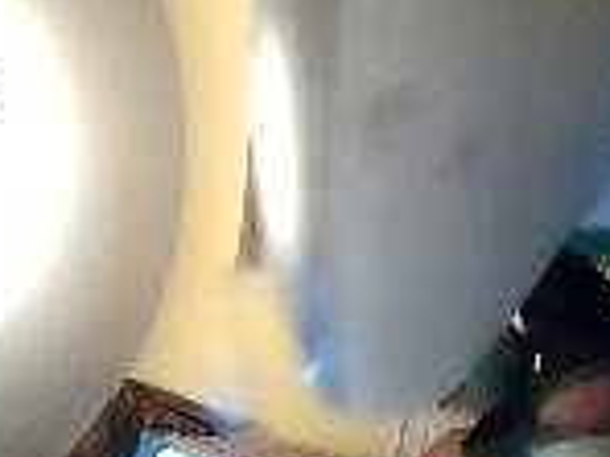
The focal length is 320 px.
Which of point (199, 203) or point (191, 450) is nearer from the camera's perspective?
point (191, 450)

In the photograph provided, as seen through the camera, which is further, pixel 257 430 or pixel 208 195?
pixel 208 195

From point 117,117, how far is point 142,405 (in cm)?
284.5

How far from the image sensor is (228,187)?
3.658m

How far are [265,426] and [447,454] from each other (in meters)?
2.612

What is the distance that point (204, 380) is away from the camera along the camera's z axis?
2.929 m

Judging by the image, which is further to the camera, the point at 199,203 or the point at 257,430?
the point at 199,203

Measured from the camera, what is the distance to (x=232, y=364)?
296.0 centimetres

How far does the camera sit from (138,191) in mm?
3205

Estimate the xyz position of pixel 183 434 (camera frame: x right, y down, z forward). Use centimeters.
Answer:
(-108.3, 183.5, 245.7)

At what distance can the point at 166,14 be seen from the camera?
3014 mm

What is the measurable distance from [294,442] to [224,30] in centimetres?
400.7

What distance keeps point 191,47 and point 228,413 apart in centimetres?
381.4

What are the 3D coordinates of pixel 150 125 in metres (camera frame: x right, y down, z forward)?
(-1.717, -1.109, 3.212)

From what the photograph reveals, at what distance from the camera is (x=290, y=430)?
251.2 centimetres

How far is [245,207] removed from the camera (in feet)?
11.887

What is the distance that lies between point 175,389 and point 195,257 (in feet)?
4.942

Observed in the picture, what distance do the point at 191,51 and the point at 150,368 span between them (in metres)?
3.523

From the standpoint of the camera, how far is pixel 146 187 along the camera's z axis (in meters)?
3.293

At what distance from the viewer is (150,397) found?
9.056ft

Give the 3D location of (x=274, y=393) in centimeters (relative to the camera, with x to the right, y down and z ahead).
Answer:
(-29.0, 150.2, 272.9)
